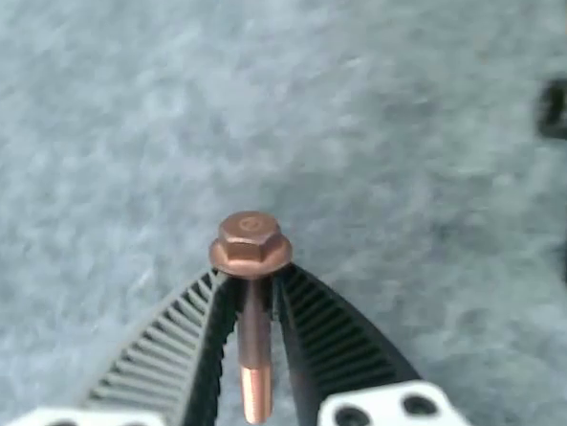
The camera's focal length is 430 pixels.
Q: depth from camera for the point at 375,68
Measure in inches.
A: Around 5.8 inches
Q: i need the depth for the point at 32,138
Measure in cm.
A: Around 15.2 centimetres
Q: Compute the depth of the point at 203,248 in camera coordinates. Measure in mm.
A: Around 149 millimetres
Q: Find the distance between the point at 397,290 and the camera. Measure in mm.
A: Around 147 millimetres
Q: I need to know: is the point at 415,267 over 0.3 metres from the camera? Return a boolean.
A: False
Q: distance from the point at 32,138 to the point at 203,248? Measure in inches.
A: Around 2.8 inches
